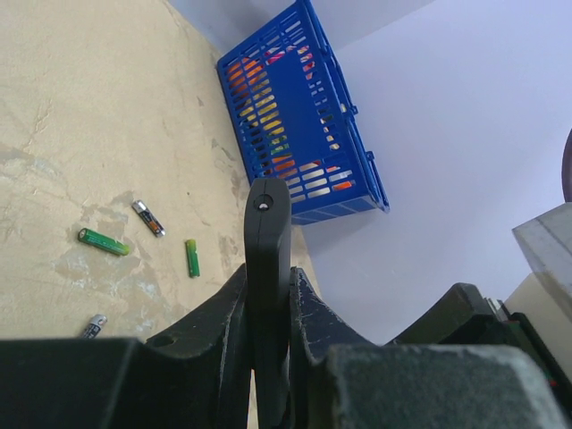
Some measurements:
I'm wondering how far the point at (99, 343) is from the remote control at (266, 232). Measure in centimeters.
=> Roughly 6.3 centimeters.
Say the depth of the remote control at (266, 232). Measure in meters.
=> Close to 0.094 meters.
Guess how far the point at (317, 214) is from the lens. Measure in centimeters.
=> 64.5 centimeters.
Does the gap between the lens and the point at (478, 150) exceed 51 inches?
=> no
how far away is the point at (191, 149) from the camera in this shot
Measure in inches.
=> Depth: 18.9 inches.
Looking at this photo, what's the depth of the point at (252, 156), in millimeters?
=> It's roughly 628 millimeters from the lens.
